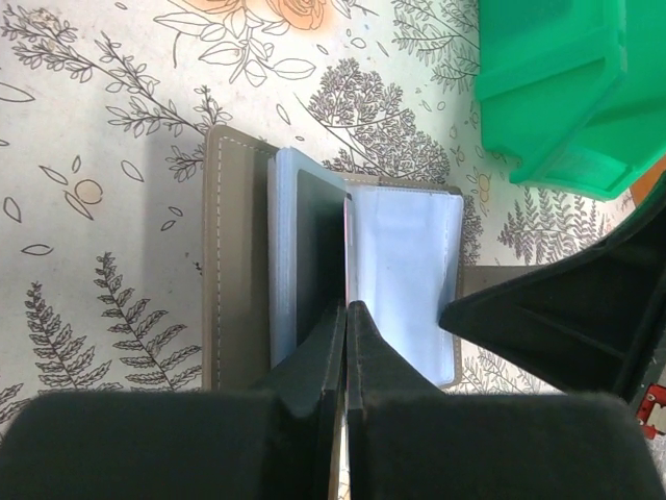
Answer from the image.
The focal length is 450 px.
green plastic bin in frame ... Yes.
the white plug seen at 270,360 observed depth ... White plug not visible.
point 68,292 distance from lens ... 13.2 cm.
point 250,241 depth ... 12.4 cm.
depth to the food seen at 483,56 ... Can't see any food.
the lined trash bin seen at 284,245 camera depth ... No lined trash bin visible.
